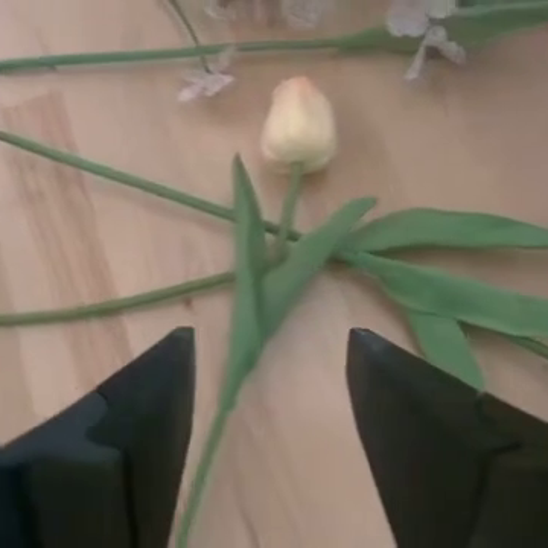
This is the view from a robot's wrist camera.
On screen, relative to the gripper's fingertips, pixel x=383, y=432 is lower.
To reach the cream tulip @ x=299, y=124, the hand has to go right.
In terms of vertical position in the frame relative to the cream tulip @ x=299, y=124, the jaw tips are further down.
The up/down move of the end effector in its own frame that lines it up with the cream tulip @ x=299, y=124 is 1.6 in up.
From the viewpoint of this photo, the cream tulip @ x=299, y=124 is 8.1 in away.
